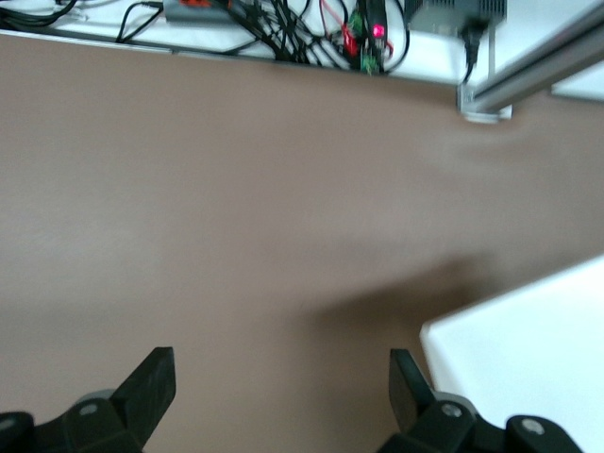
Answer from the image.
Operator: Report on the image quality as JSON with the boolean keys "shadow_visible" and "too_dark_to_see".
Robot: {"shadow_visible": true, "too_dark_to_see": false}
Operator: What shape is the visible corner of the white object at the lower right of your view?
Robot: Slightly rounded corner
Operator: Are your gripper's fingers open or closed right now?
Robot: Open, fingers wide apart
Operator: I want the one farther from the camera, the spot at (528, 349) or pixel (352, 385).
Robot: The farther one is pixel (352, 385).
